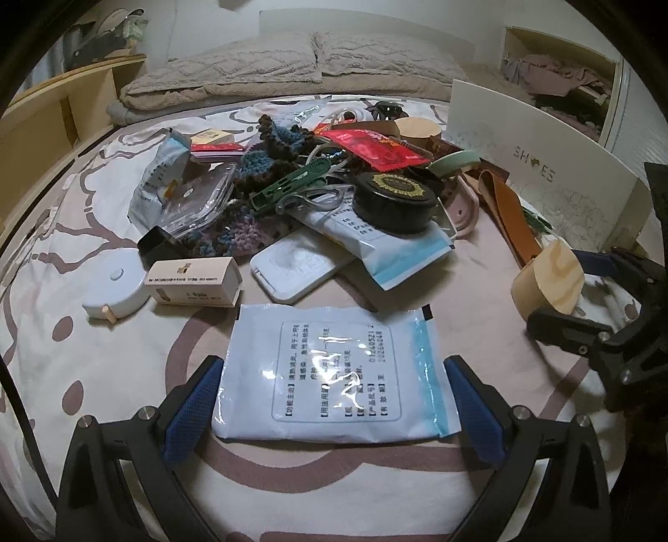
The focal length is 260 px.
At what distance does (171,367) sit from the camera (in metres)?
0.102

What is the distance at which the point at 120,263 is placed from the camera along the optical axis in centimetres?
12.9

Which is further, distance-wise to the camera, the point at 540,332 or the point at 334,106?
the point at 334,106

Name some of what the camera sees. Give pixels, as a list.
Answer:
- bedspread (105, 375)

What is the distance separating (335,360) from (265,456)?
5.0 cm

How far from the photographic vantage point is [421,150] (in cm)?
18.7

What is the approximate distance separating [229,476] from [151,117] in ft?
3.205

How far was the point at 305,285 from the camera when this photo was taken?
13.4 centimetres

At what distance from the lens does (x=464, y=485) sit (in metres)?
0.069

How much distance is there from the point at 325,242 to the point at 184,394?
0.112m

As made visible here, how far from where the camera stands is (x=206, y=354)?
10.9 centimetres

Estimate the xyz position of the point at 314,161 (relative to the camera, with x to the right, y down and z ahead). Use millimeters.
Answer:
(-10, -73, 137)

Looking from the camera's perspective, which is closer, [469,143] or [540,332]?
[540,332]

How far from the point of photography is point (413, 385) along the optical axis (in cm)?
9.8

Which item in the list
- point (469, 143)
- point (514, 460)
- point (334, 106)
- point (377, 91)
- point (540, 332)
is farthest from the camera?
point (377, 91)

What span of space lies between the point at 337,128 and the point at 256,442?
24.2cm

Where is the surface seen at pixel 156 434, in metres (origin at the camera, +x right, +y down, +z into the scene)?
(-0.054, 0.046, 0.056)

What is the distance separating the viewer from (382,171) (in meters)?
0.146
